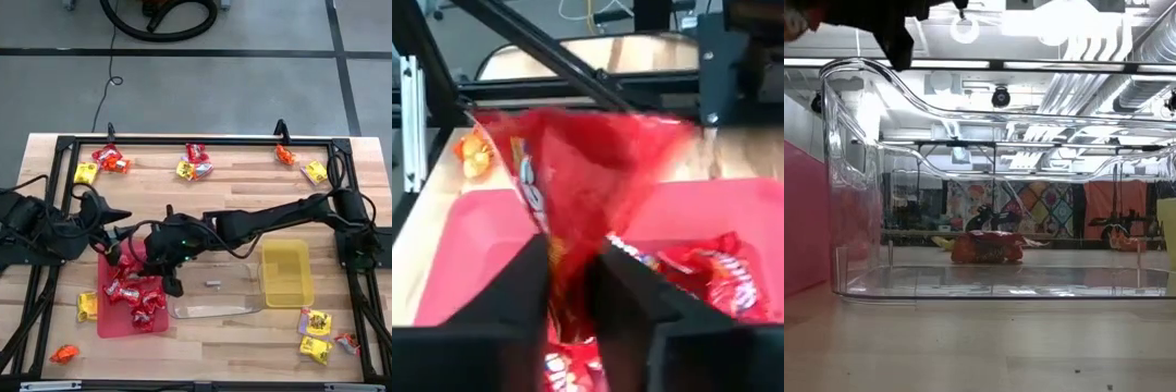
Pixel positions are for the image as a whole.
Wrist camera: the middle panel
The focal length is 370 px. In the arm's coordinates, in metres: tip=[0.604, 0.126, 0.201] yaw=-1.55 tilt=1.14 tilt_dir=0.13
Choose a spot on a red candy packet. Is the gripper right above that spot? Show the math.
Red candy packet: at (589, 170)
Where the gripper would land: (572, 248)
Error right in the picture ≈ 0.008 m
Error up in the picture ≈ 0.004 m
Picture right, in the arm's axes = (cos(yaw), sin(yaw)) = (cos(-1.55), sin(-1.55)) = (0.021, -1.000)
Picture up, in the arm's axes = (-sin(yaw), cos(yaw)) = (1.000, 0.021)
Move = error right × picture right + error up × picture up = 0.008 × (0.021, -1.000) + 0.004 × (1.000, 0.021) = (0.004, -0.008) m
Goal = tip + move = (0.604, 0.126) + (0.004, -0.008) = (0.608, 0.118) m
Length of the move = √(0.004² + (-0.008)²) = 0.009 m
Lined up (within 0.02 m)? 0.009 < 0.02, so yes
